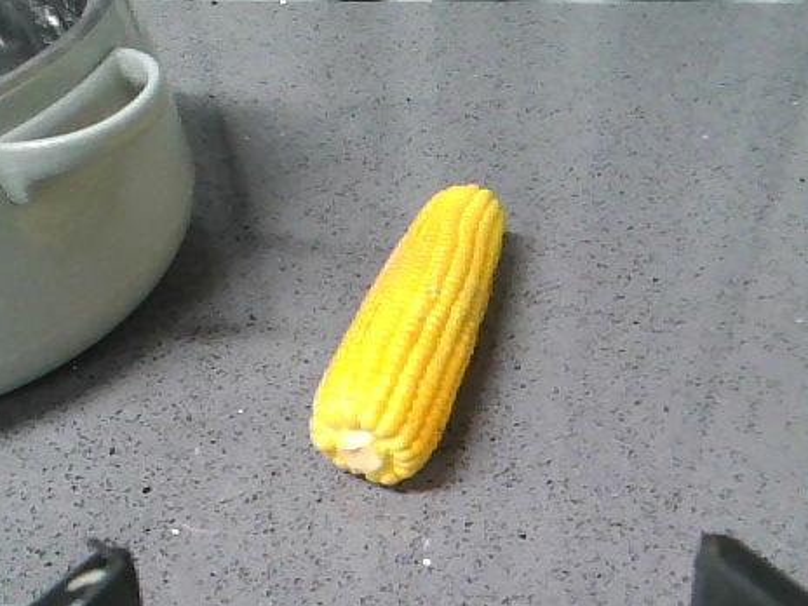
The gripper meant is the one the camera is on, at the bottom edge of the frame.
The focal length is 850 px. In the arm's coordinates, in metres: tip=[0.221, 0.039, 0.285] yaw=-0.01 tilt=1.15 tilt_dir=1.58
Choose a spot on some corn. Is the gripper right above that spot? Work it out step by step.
Corn: pixel (390, 382)
Spot straight below the gripper: below the picture
Error right in the picture ~ -0.011 m
Error up in the picture ~ 0.155 m
Picture right, in the arm's axes = (cos(yaw), sin(yaw)) = (cos(-0.01), sin(-0.01)) = (1.000, -0.010)
Picture up, in the arm's axes = (-sin(yaw), cos(yaw)) = (0.010, 1.000)
Move = error right * picture right + error up * picture up = -0.011 * (1.000, -0.010) + 0.155 * (0.010, 1.000) = (-0.009, 0.155) m
Goal = tip + move = (0.221, 0.039) + (-0.009, 0.155) = (0.212, 0.194) m
Length of the move = sqrt((-0.009)**2 + 0.155**2) = 0.155 m
Lined up (within 0.02 m)? 0.155 >= 0.02, so no
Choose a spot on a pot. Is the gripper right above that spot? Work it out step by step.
Pot: pixel (18, 159)
Spot straight below the gripper: below the picture
Error right in the picture ~ -0.131 m
Error up in the picture ~ 0.197 m
Picture right, in the arm's axes = (cos(yaw), sin(yaw)) = (cos(-0.01), sin(-0.01)) = (1.000, -0.010)
Picture up, in the arm's axes = (-sin(yaw), cos(yaw)) = (0.010, 1.000)
Move = error right * picture right + error up * picture up = -0.131 * (1.000, -0.010) + 0.197 * (0.010, 1.000) = (-0.129, 0.198) m
Goal = tip + move = (0.221, 0.039) + (-0.129, 0.198) = (0.092, 0.237) m
Length of the move = sqrt((-0.129)**2 + 0.198**2) = 0.236 m
Lined up (within 0.02 m)? 0.236 >= 0.02, so no
